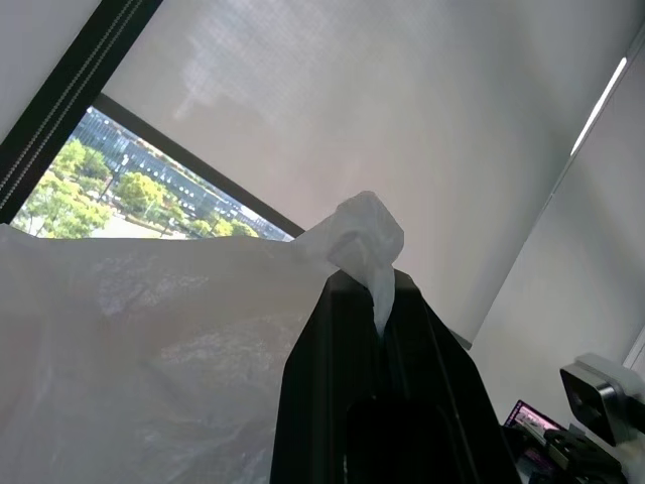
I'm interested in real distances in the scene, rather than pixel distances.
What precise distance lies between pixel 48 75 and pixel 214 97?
0.876ft

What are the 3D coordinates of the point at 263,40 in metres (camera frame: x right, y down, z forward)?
(-0.119, -0.399, 0.784)

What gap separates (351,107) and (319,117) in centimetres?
8.2

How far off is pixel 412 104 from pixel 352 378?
1.01 meters

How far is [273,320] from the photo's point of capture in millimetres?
116

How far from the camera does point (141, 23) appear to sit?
658mm

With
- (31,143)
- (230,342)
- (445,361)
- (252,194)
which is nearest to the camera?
(445,361)

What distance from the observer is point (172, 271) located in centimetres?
12.4

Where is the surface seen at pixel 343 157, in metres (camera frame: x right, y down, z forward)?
(0.045, -0.199, 0.936)

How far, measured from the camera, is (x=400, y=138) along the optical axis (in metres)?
0.99

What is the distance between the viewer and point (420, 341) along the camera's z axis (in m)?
0.07

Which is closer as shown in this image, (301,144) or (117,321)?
(117,321)

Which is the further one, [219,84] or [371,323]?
[219,84]

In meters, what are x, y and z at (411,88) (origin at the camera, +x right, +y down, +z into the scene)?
(0.212, -0.374, 0.964)

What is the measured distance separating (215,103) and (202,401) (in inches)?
30.00

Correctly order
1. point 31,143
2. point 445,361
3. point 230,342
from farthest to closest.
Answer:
1. point 31,143
2. point 230,342
3. point 445,361

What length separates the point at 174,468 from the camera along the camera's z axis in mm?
96

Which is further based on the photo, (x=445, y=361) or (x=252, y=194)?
(x=252, y=194)

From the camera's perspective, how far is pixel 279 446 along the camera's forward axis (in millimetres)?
60

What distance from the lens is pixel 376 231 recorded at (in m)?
0.09

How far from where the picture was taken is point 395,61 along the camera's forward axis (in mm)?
926

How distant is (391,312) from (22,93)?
0.75m

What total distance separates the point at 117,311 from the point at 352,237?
0.255ft
